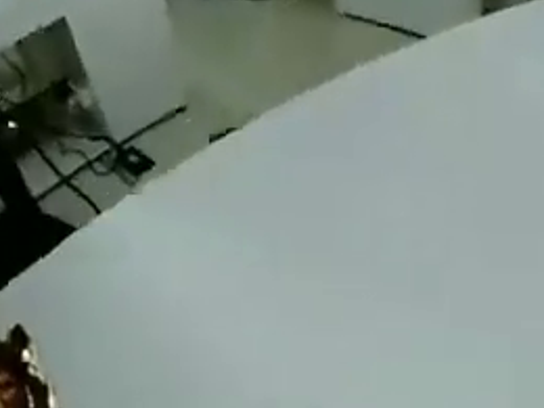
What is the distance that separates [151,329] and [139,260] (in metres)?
0.048

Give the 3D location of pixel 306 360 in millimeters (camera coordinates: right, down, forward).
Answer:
(15, 68, 183)

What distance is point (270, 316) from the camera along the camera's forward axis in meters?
0.202

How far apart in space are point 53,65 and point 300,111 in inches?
71.46

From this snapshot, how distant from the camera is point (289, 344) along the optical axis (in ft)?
0.625

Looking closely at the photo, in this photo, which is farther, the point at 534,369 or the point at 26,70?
the point at 26,70

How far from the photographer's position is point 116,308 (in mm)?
217

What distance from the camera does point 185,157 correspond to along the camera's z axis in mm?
1646

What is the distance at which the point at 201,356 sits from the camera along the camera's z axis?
19.0 centimetres

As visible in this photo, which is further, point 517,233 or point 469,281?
point 517,233

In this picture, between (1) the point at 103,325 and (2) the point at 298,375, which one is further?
(1) the point at 103,325

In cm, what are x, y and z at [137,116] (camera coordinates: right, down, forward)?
(-56.5, -38.3, 178.6)

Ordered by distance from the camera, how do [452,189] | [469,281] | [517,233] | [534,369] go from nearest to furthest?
[534,369] < [469,281] < [517,233] < [452,189]

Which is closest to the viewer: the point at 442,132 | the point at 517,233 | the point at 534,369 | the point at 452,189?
the point at 534,369

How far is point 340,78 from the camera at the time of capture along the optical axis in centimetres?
36.1

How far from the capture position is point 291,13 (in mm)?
2793

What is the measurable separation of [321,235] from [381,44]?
2.293m

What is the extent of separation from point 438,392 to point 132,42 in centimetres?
173.3

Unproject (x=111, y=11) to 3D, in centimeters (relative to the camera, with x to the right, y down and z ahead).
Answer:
(-60.5, -74.6, 149.1)

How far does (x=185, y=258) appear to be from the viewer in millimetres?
237

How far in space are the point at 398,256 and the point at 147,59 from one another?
170.2cm

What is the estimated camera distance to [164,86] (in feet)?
5.934

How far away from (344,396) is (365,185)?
0.441ft
